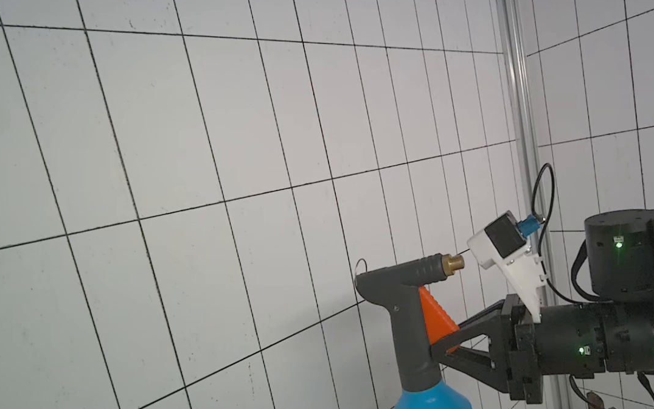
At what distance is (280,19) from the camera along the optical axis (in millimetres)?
504

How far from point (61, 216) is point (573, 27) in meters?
0.732

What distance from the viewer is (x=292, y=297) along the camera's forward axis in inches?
19.34

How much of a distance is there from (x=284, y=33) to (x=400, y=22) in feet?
0.624

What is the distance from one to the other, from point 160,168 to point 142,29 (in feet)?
0.397

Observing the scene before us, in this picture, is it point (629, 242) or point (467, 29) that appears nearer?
point (629, 242)

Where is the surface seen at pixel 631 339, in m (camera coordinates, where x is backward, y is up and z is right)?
(-0.245, -0.089, 0.213)

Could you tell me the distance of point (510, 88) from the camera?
28.50 inches

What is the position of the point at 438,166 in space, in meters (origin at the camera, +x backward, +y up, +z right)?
(-0.626, 0.056, 0.180)

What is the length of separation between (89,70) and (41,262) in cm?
15.5

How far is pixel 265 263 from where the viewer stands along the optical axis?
1.567 feet

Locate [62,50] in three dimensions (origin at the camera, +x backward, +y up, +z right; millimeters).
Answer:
(-402, 118, -210)

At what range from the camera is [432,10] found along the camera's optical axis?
63.2 centimetres

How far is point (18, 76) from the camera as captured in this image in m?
0.388

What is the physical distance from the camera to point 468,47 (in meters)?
0.674

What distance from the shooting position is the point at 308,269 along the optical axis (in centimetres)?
50.3

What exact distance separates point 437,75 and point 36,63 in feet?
1.560

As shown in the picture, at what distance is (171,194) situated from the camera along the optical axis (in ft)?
1.431

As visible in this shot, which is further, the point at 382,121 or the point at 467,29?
the point at 467,29

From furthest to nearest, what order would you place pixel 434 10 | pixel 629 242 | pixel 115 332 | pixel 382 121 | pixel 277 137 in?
1. pixel 434 10
2. pixel 382 121
3. pixel 277 137
4. pixel 115 332
5. pixel 629 242

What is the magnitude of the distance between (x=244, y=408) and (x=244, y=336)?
7.1cm

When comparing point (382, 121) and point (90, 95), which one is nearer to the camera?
point (90, 95)

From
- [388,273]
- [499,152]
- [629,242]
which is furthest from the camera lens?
[499,152]
